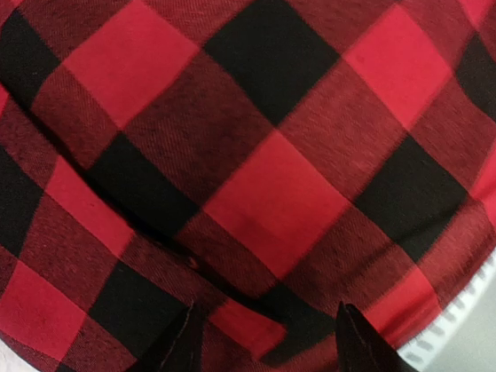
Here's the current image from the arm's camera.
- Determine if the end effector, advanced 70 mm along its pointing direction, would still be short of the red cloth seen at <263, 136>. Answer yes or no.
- No
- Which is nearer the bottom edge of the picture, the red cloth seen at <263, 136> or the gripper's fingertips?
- The gripper's fingertips
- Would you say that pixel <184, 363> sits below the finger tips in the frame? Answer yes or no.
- Yes
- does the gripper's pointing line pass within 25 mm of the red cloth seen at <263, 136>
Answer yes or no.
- No
